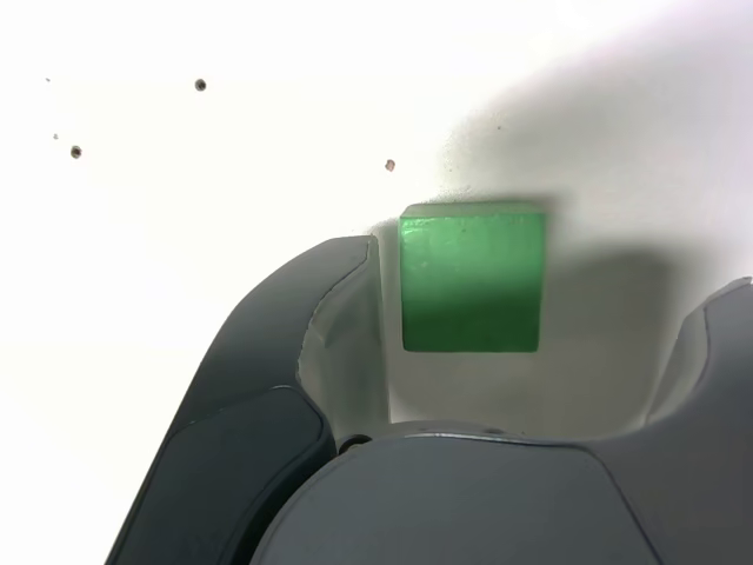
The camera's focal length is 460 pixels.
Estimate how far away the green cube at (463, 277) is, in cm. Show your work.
True size ≈ 4.0 cm
Edge pixels: (400, 277), (544, 277)
Apparent size = 544 - 400 = 144 px
Depth = focal length · true size / apparent size = 460 · 4.0 / 144 = 12.8 cm
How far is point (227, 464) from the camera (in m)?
0.064
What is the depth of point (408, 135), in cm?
15.8
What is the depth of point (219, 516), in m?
0.059
